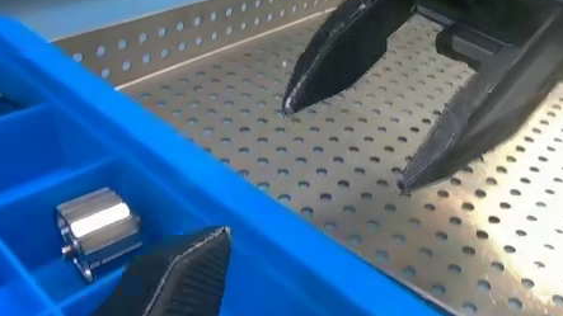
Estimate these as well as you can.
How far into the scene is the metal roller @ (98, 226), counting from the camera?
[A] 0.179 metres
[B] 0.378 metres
[A] 0.179 metres
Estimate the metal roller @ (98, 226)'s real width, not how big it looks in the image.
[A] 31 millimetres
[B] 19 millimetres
[A] 31 millimetres
